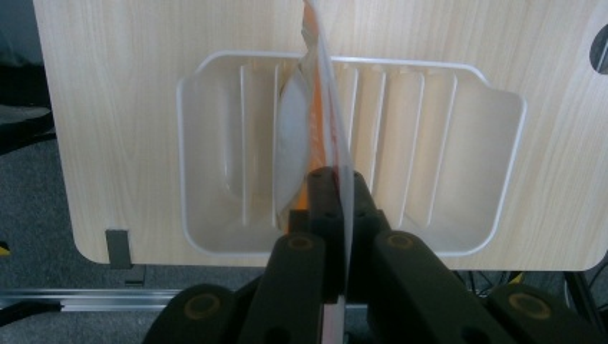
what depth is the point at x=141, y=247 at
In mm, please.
320
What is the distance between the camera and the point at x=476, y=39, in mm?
281
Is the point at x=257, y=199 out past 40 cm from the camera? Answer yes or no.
No.
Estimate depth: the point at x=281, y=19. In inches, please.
10.4
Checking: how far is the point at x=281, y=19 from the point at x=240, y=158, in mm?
128
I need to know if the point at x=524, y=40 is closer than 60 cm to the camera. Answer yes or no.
Yes.
